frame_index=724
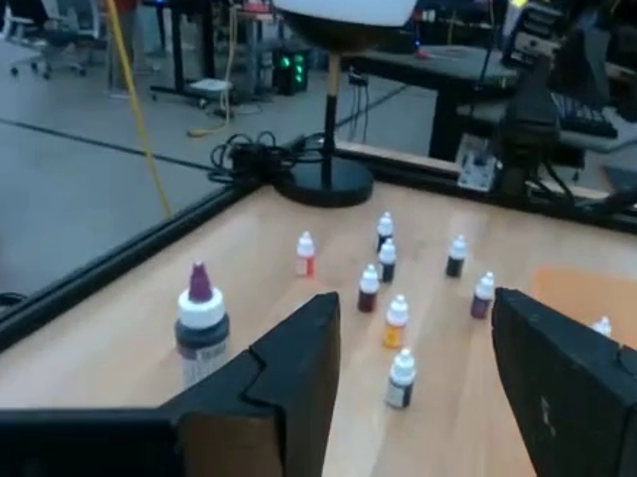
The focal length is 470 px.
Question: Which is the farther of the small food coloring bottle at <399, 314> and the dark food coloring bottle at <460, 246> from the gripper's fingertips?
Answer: dark food coloring bottle

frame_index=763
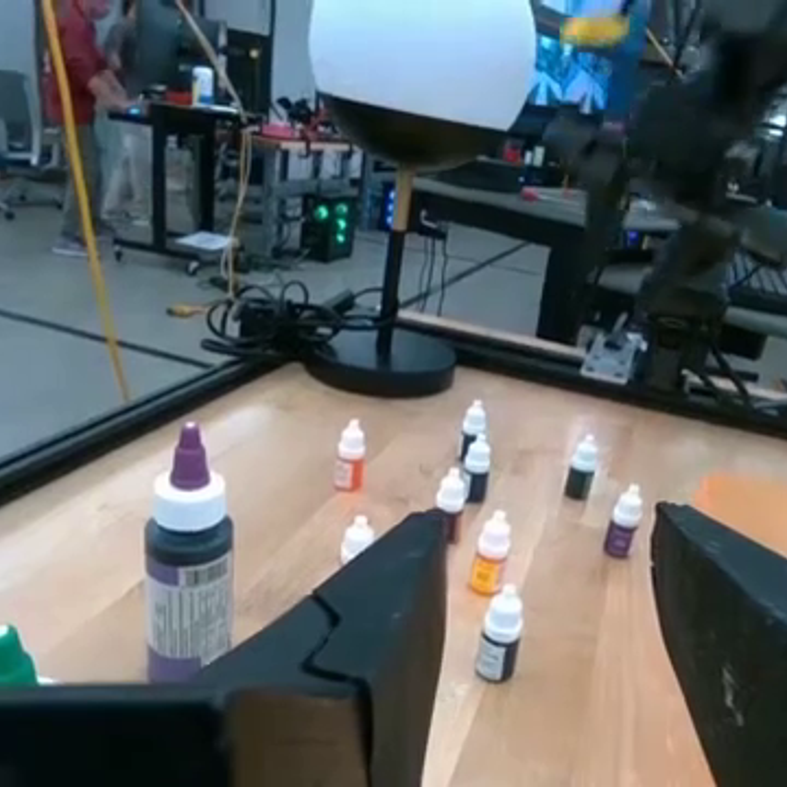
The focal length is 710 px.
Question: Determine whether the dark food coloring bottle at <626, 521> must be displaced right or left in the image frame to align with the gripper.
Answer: left

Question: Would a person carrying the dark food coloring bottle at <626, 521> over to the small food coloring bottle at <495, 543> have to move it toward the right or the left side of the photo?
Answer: left

